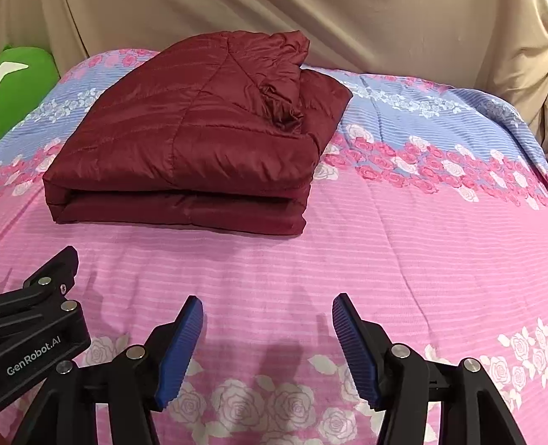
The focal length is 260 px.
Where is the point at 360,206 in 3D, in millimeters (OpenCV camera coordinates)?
(77, -15, 224)

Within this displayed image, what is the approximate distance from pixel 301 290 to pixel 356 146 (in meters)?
0.228

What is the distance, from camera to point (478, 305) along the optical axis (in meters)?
0.149

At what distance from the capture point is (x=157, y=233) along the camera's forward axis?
186 mm

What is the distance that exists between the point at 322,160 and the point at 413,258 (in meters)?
0.146

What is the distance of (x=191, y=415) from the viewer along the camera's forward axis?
9.4 centimetres

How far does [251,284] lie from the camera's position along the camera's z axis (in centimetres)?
15.9

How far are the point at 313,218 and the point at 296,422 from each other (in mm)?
150

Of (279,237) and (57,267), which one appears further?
(279,237)

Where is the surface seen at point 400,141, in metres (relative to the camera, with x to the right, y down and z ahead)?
(0.185, -0.121, 0.334)

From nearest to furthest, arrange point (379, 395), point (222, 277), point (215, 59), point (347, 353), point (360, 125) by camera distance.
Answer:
point (379, 395)
point (347, 353)
point (222, 277)
point (215, 59)
point (360, 125)

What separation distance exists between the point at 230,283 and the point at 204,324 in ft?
0.106

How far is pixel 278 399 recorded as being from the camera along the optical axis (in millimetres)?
105

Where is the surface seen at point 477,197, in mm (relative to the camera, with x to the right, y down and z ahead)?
(269, -37, 263)

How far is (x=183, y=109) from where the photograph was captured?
0.180 metres

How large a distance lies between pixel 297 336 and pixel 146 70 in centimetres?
29.3

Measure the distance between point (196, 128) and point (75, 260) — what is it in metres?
0.118

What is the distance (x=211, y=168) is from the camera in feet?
0.496

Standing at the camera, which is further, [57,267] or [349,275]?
[349,275]

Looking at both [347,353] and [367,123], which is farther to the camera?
[367,123]

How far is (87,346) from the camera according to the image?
74 millimetres

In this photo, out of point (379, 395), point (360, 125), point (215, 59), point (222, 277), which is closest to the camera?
point (379, 395)

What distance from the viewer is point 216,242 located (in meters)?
0.183
